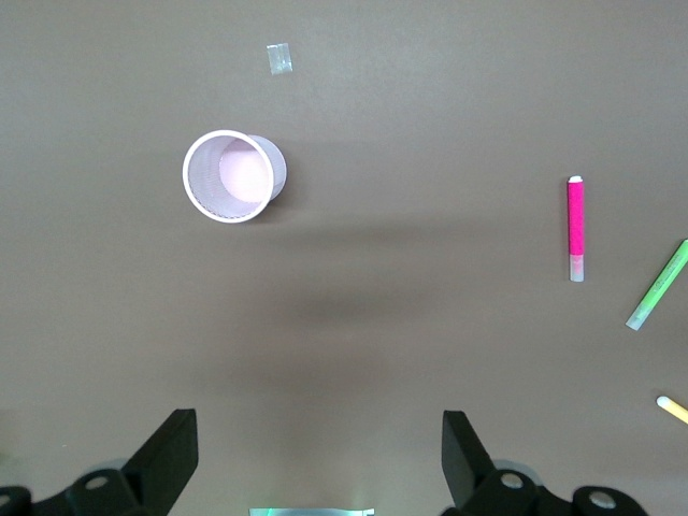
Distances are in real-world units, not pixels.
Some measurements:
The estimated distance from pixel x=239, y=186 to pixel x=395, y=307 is 0.250 m.
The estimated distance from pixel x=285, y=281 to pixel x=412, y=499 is 0.401 m.
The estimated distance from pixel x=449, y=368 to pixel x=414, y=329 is 0.078 m.
